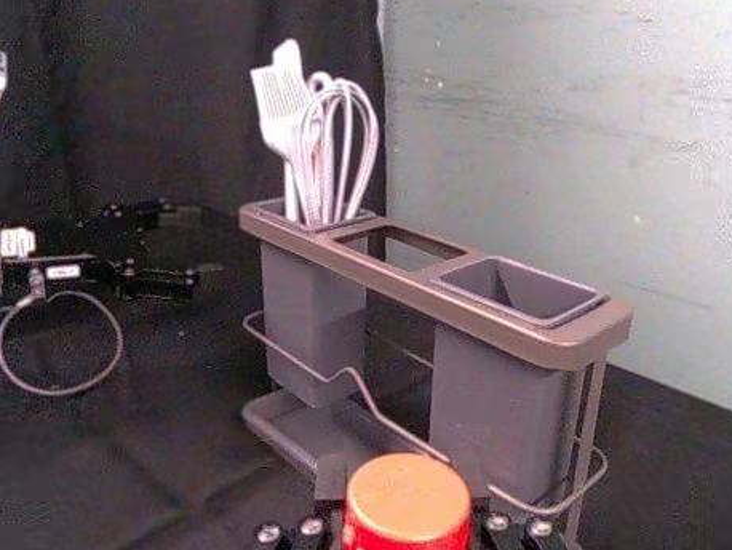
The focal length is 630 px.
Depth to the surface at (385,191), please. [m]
About 1.060 metres from the camera.
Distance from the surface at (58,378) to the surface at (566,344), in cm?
They're about 42.5 centimetres apart.
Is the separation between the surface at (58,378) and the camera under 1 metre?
yes
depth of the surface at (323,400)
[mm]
399 millimetres from the camera.
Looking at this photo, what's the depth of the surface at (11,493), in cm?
Close to 39.4 centimetres.
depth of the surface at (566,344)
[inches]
Maybe 9.5 inches.
